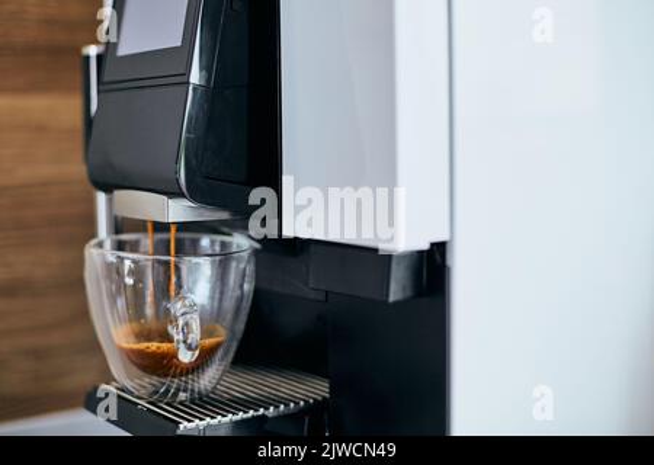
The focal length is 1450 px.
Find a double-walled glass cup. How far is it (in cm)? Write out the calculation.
Pixel: (169, 308)
Opposite edges: (147, 397), (188, 234)
Size in pixels = √((188 - 147)² + (397 - 234)²) = 168 px
True size ≈ 9.4 cm
Depth = focal length · true size / size in pixels = 1450 · 9.4 / 168 = 81.1 cm
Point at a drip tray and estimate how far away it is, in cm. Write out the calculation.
Pixel: (224, 407)
Opposite edges: (93, 413), (326, 398)
Size in pixels = √((326 - 93)² + (413 - 398)²) = 233 px
True size ≈ 13.0 cm
Depth = focal length · true size / size in pixels = 1450 · 13.0 / 233 = 80.9 cm
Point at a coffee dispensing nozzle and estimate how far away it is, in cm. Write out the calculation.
Pixel: (163, 208)
Opposite edges: (114, 202), (233, 217)
Size in pixels = √((233 - 114)² + (217 - 202)²) = 120 px
True size ≈ 6.4 cm
Depth = focal length · true size / size in pixels = 1450 · 6.4 / 120 = 77.3 cm
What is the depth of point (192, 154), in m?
0.76
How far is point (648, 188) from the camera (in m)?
0.83
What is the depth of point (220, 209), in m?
0.78
